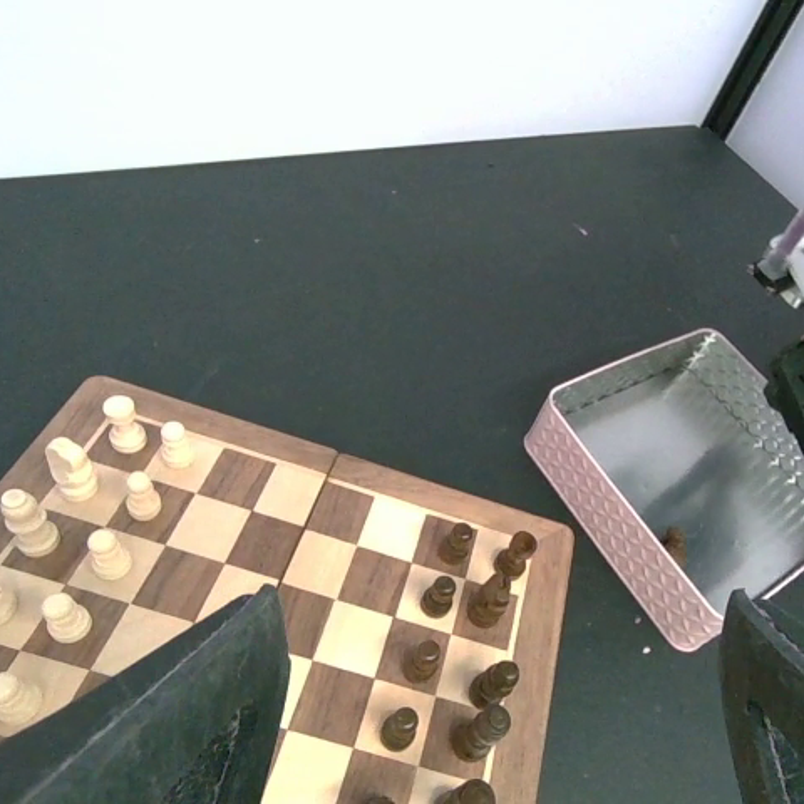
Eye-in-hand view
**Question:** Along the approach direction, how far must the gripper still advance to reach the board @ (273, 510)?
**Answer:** About 211 mm.

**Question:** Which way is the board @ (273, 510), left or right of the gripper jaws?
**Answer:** Left.

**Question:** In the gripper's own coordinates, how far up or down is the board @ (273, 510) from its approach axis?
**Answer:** Down: 125 mm.

